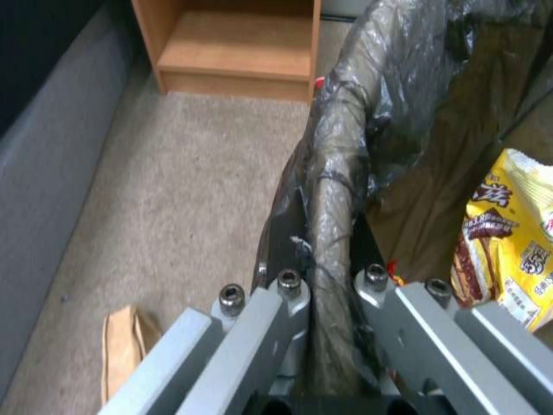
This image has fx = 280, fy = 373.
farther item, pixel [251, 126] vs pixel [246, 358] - Pixel [251, 126].
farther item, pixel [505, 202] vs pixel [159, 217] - Pixel [159, 217].
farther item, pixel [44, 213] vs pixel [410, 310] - Pixel [44, 213].
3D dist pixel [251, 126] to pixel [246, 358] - 65.6cm.
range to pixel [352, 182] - 11.0cm.
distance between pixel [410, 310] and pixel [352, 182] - 4.5cm.
